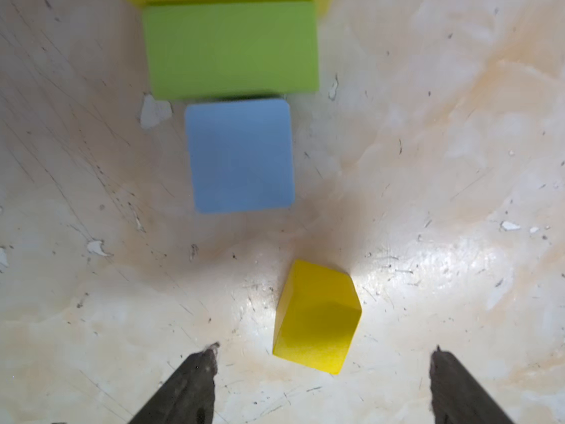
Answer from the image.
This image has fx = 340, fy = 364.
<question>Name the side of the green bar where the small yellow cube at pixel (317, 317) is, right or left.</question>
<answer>right</answer>
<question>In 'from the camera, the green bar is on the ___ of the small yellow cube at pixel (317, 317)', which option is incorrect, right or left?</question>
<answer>right</answer>
